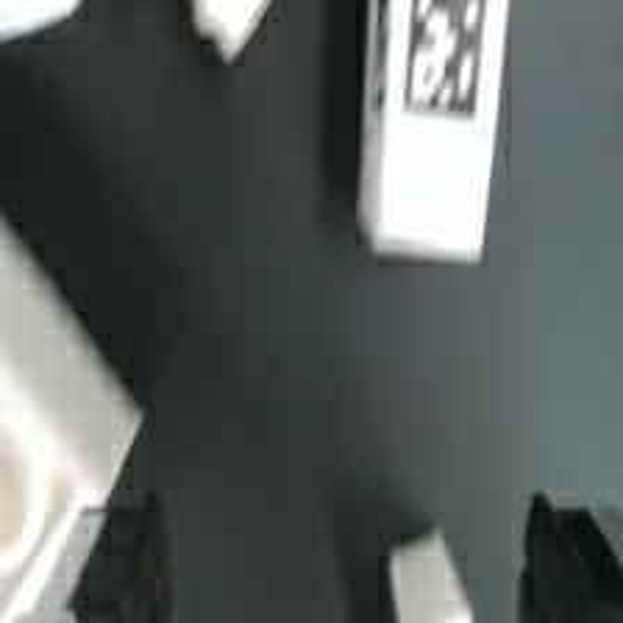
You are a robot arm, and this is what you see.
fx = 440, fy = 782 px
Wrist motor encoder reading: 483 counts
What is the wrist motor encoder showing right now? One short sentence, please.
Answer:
The wrist motor encoder reads 483 counts.
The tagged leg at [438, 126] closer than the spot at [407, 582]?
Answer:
Yes
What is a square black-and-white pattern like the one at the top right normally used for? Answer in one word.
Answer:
Tracking
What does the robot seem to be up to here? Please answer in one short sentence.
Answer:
It seems to be handling white parts on a dark surface, perhaps to assemble them.
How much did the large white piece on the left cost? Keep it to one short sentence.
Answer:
I can't tell its price from a photo.
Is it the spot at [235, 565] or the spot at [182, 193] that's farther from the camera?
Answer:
The spot at [235, 565]
